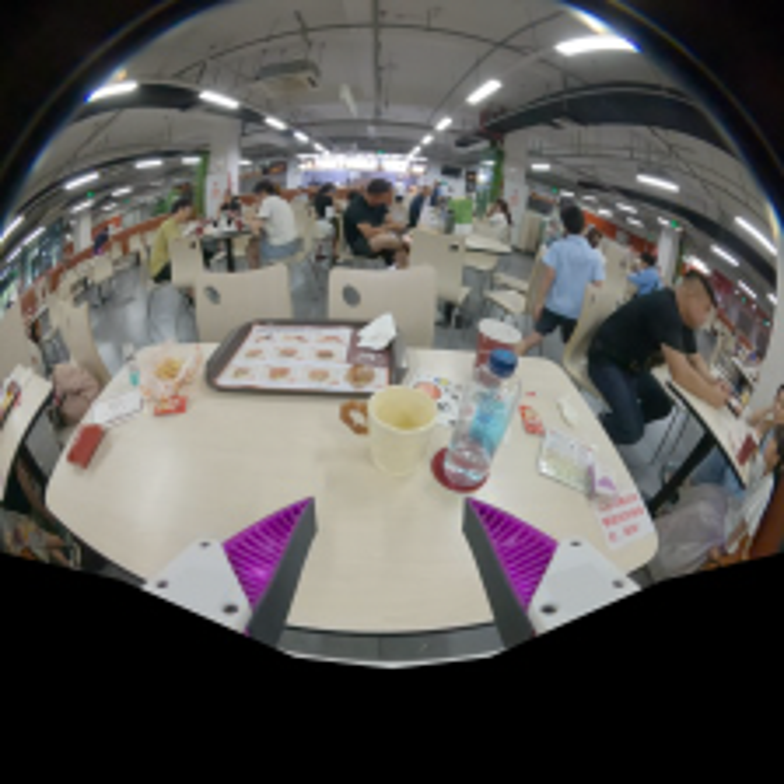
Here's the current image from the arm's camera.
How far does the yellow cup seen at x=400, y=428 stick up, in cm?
10.2

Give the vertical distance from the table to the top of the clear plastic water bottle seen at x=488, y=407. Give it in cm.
21.0

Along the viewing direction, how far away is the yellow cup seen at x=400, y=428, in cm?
46.2

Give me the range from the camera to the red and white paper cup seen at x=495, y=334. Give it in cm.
56.3

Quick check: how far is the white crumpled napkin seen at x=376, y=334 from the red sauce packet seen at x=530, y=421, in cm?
39.4

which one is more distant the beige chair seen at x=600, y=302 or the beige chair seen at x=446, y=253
beige chair seen at x=446, y=253

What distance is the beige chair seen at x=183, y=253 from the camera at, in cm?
170.8

